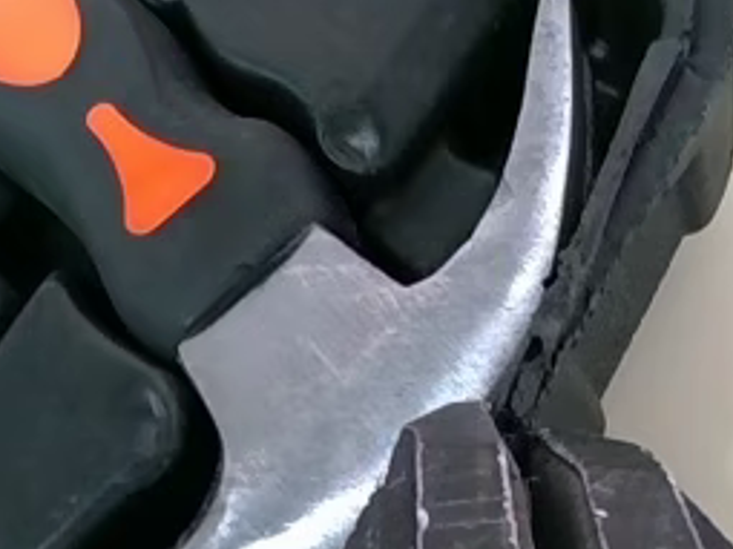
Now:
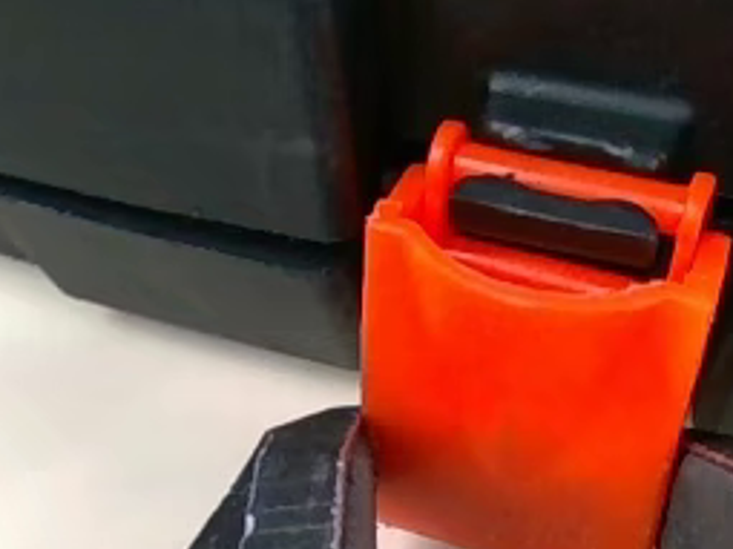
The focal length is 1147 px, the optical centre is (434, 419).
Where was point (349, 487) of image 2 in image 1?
on the gripper
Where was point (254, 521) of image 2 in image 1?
on the gripper
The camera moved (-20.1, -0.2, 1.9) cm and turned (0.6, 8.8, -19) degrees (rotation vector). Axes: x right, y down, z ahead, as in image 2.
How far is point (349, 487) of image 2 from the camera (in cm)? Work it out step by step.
Match in image 1: it moves with the camera, so can't triangulate
Estimated depth ≈ 8.5 cm
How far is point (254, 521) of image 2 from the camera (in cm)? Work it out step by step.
Match in image 1: it moves with the camera, so can't triangulate
Estimated depth ≈ 8.0 cm
